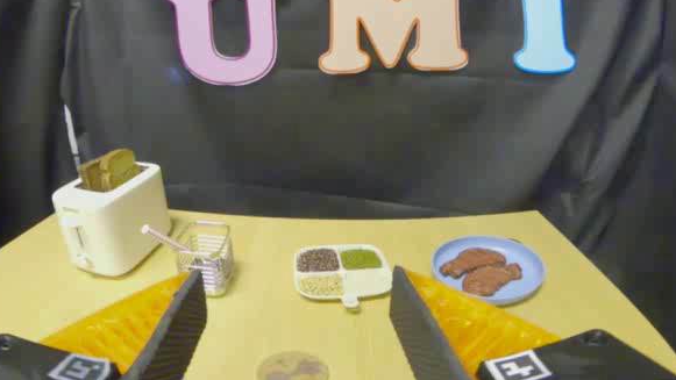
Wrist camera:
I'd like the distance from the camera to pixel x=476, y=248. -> 25.1 inches
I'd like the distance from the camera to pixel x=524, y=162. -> 34.6 inches
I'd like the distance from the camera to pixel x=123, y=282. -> 20.5 inches
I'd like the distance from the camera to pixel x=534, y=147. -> 34.1 inches
